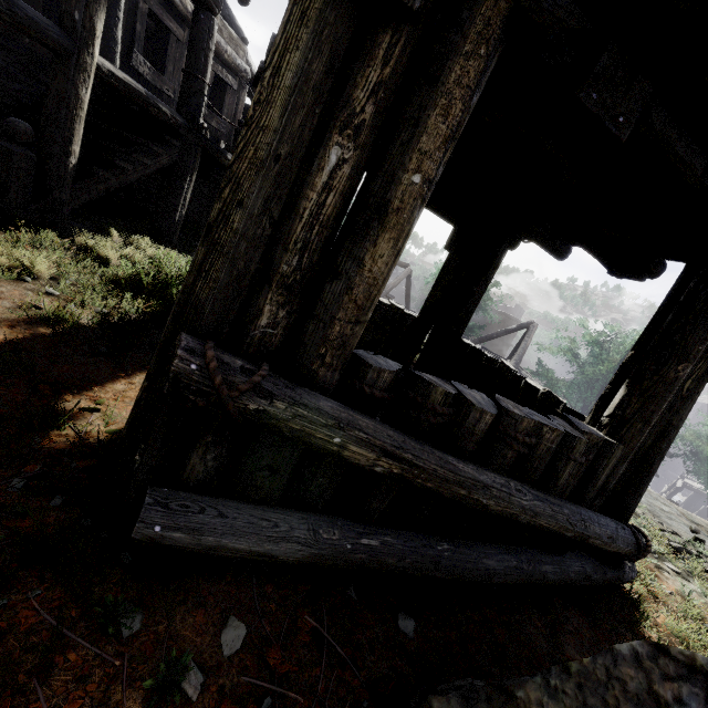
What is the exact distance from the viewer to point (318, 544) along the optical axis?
1681mm

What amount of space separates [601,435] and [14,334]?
4.24 meters

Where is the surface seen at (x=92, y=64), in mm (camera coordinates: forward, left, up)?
(4719, 3487, 3856)

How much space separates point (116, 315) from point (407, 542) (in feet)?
11.4

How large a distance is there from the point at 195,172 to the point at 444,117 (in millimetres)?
7487

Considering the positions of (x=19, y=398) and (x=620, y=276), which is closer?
(x=19, y=398)

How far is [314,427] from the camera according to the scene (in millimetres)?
1470

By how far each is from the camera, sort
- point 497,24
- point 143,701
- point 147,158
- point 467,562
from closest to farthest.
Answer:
point 143,701, point 497,24, point 467,562, point 147,158

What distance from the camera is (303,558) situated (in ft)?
5.46

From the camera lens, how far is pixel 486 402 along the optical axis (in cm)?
199

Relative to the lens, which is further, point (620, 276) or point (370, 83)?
point (620, 276)

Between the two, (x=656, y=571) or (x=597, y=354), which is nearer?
(x=656, y=571)

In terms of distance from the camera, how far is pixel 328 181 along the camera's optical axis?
138cm

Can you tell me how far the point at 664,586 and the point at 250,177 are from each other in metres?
4.68

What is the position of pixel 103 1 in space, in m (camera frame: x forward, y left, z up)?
(4.55, 3.22, 4.53)

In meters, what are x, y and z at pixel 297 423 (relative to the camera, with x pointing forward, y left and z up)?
(1.44, 0.23, -0.28)

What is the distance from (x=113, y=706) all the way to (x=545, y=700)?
1.38m

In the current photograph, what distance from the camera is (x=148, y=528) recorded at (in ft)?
4.65

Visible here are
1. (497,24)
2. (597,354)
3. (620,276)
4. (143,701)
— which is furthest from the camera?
(597,354)

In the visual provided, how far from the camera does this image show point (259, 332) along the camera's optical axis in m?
1.52

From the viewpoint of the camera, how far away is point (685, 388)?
2740 millimetres

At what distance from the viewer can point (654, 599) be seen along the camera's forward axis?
3.13m

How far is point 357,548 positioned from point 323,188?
1663mm
